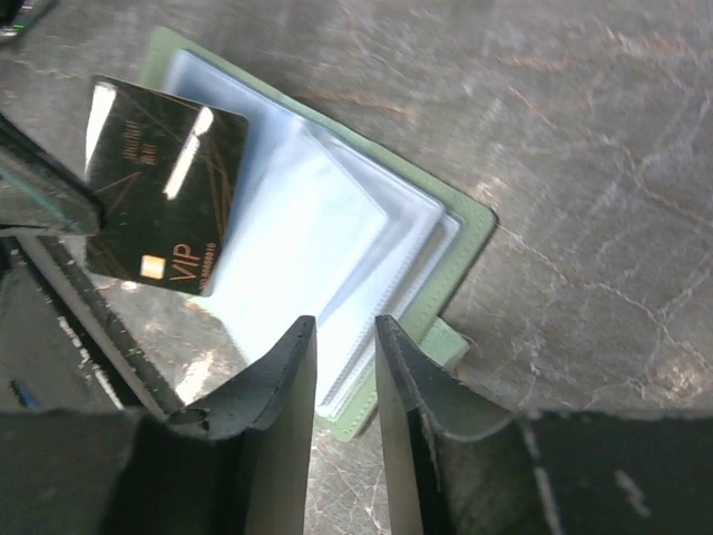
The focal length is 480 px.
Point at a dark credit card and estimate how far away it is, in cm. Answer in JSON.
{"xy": [163, 142], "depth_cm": 18.9}
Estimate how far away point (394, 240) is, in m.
0.174
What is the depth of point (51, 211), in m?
0.176
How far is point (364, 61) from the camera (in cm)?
19.2
